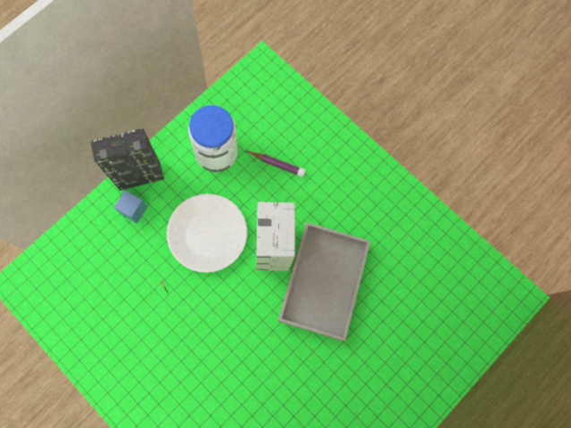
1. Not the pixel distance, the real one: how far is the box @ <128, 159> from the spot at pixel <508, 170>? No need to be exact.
Best guess: 1.61 m.
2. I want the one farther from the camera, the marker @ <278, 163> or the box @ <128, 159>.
The farther one is the marker.
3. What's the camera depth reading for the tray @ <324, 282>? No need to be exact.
Its depth is about 1.03 m.
